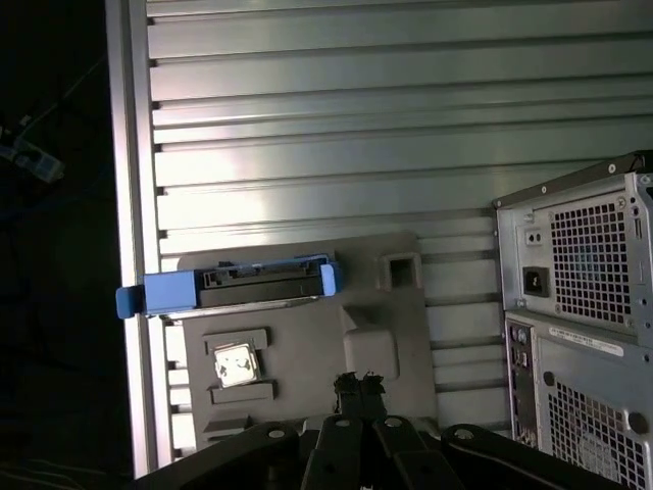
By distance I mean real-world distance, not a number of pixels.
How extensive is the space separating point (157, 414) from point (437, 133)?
0.362 m

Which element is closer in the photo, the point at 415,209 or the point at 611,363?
the point at 611,363

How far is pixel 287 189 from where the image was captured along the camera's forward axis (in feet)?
1.209

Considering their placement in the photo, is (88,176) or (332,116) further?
(88,176)

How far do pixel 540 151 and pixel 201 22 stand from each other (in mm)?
338

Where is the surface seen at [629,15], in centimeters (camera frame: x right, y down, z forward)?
(28.8, -22.2, 38.0)

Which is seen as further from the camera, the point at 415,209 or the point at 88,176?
the point at 88,176

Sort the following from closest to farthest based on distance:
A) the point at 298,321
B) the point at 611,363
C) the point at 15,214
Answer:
the point at 611,363
the point at 298,321
the point at 15,214

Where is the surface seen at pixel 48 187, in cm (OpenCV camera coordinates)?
(-79.9, -18.0, 114.9)

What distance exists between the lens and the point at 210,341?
34.8 centimetres

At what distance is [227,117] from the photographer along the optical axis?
0.369 metres

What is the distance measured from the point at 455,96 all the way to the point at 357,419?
0.341 metres

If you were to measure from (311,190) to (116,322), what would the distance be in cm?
100.8

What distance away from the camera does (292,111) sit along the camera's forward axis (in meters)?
0.371

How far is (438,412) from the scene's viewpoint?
0.366 meters

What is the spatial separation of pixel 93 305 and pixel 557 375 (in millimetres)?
1198

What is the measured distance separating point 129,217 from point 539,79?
40.2 cm

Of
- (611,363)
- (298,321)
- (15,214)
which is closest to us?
(611,363)

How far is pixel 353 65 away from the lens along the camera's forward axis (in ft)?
1.226

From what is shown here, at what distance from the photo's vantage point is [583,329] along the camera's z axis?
261mm

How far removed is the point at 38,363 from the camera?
1133 millimetres

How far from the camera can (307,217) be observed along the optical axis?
1.209 feet

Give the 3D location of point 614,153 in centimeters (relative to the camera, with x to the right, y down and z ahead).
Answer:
(27.3, -9.1, 37.7)
